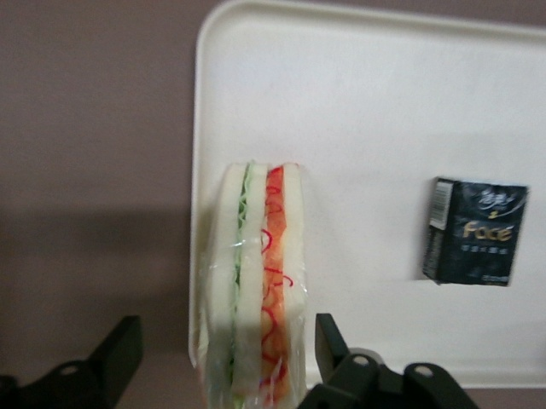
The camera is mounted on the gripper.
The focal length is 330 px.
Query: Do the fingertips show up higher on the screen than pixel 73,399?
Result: yes
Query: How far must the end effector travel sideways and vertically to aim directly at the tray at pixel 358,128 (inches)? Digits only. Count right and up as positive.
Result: +2.8, +3.8
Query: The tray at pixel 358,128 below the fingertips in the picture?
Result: no
